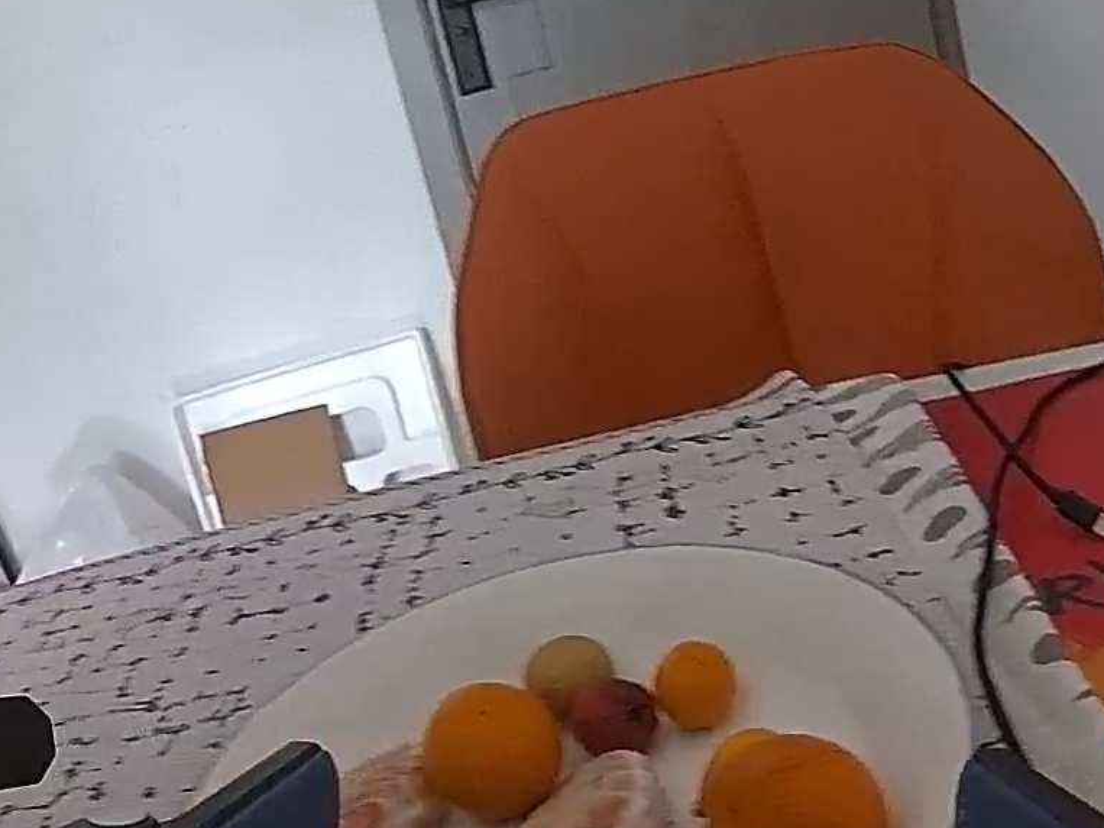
Where along the depth axis is the white plate, counting from the camera?
The white plate sits about 29.9 centimetres away.
Depth estimate for the orange seen at (494, 743), please.
Depth: 28.5 centimetres.
For the orange seen at (494, 743), is its width over 2 centimetres? (yes/no)
yes
